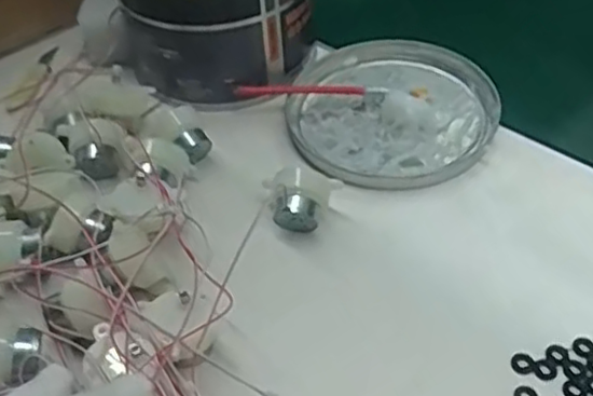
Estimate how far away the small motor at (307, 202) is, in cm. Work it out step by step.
Opposite edges: (312, 169), (280, 227)
Physical size ≈ 3.6 cm
Apparent size = √((312 − 280)² + (227 − 169)²) = 66 px
Focal length ≈ 730 px
Distance = focal length × physical size / apparent size = 730 × 3.6 / 66 = 39.8 cm
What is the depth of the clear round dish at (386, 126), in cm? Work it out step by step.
Opposite edges: (283, 108), (502, 108)
Physical size ≈ 13.8 cm
Apparent size = 502 − 283 = 219 px
Distance = focal length × physical size / apparent size = 730 × 13.8 / 219 = 46.0 cm
